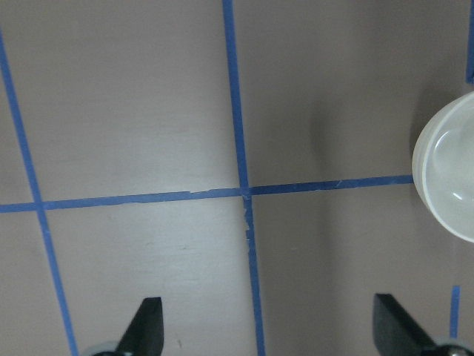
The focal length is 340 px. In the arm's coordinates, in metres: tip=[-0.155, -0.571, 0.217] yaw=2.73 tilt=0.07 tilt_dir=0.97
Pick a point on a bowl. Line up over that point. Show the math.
Bowl: at (443, 153)
Going straight down, the gripper lands at: (254, 193)
Offset right in the picture ~ 0.205 m
Offset up in the picture ~ 0.040 m
Picture right, in the arm's axes = (cos(yaw), sin(yaw)) = (cos(2.73), sin(2.73)) = (-0.916, 0.400)
Picture up, in the arm's axes = (-sin(yaw), cos(yaw)) = (-0.400, -0.916)
Move = offset right * picture right + offset up * picture up = 0.205 * (-0.916, 0.400) + 0.040 * (-0.400, -0.916) = (-0.204, 0.045) m
Goal = tip + move = (-0.155, -0.571) + (-0.204, 0.045) = (-0.359, -0.526) m
Length of the move = sqrt((-0.204)**2 + 0.045**2) = 0.209 m
Already lined up (within 0.02 m)? 0.209 >= 0.02, so no
